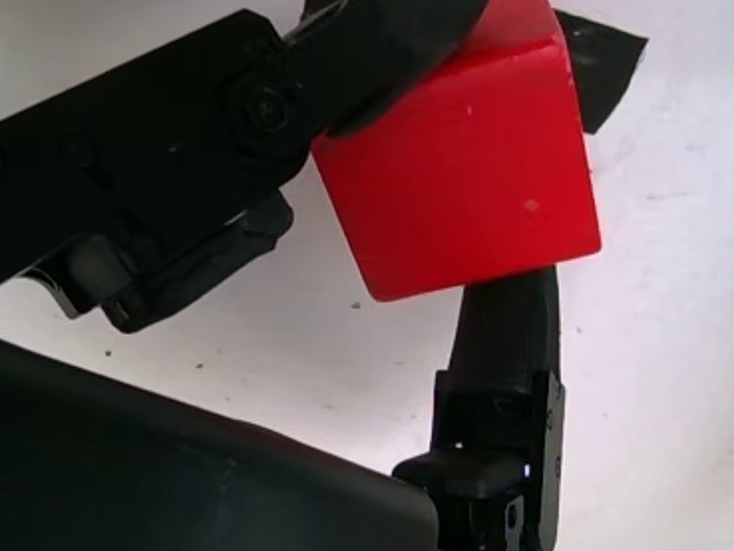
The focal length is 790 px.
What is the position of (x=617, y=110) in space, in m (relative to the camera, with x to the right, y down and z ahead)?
(0.066, -0.044, 0.207)

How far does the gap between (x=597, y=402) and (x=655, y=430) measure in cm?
4.3

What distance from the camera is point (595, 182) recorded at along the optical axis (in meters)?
0.225

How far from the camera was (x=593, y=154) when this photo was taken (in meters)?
0.217

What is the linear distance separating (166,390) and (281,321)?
0.165 feet

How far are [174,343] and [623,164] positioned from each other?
0.481ft

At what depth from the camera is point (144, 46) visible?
17.9 centimetres

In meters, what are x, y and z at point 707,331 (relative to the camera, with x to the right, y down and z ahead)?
(0.126, 0.021, 0.287)

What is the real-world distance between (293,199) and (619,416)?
7.24 inches

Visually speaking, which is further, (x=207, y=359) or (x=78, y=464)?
(x=207, y=359)

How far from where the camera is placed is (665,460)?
0.359 m

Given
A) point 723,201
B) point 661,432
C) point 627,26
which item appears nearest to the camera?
point 627,26

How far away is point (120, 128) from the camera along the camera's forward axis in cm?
8.1

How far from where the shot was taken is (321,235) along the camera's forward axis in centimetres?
22.5

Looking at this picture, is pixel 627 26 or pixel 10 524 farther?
pixel 627 26

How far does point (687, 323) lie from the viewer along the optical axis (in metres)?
0.282

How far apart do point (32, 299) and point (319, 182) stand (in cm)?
9.1

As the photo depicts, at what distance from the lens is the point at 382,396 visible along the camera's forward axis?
288mm

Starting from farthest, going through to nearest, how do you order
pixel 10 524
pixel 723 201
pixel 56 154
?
1. pixel 723 201
2. pixel 56 154
3. pixel 10 524

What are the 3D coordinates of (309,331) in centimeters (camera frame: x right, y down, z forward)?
(-1.9, 1.8, 25.5)

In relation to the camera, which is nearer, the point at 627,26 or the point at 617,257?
the point at 627,26

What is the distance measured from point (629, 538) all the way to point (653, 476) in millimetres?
70

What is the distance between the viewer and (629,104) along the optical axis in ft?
0.677
